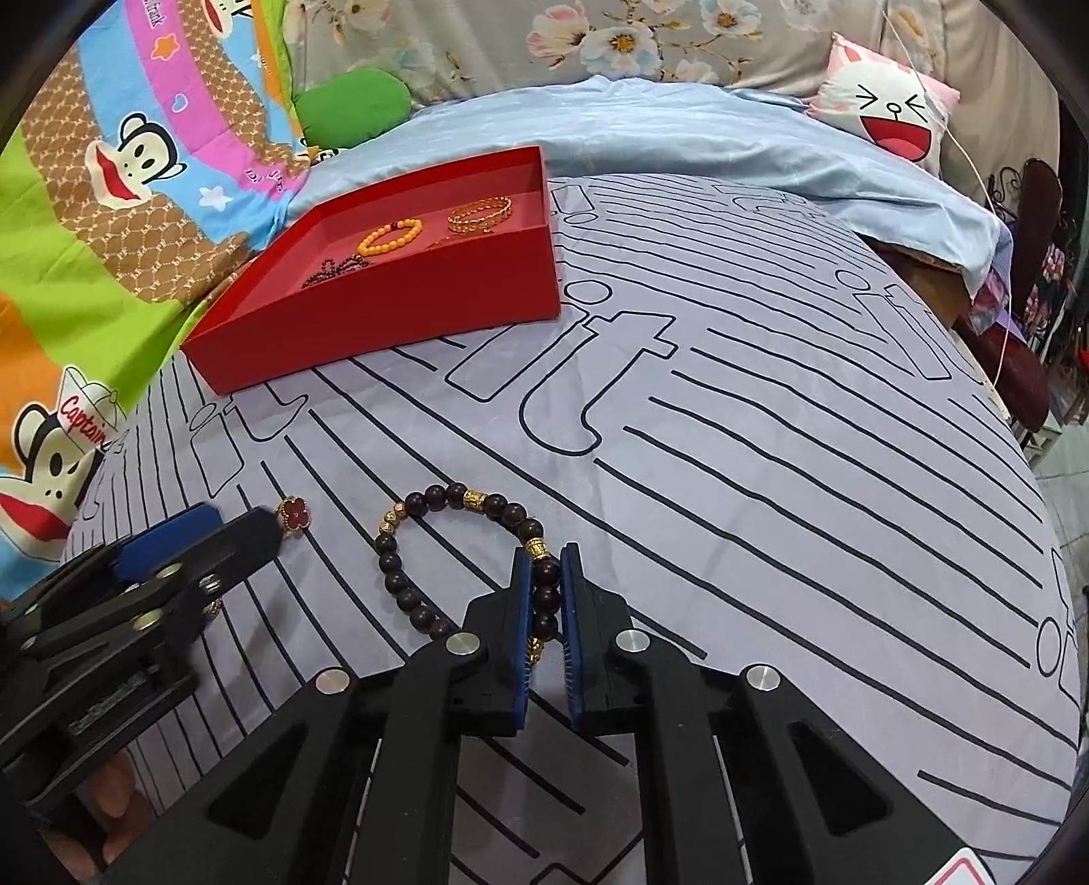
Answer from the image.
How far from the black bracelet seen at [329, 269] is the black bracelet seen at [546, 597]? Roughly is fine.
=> 12 inches
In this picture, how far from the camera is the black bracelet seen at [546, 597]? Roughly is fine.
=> 4 inches
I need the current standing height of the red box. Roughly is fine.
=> 2 inches
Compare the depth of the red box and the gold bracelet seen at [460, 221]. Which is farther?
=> The gold bracelet
